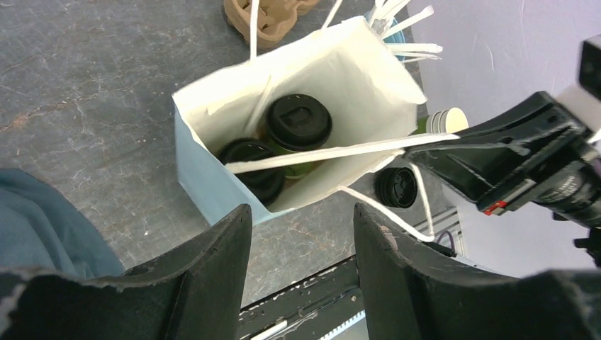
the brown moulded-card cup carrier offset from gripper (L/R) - left 0.05 meters
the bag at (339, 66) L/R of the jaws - right
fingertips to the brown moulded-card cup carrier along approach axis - 0.40 meters
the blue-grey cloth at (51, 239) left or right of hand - left
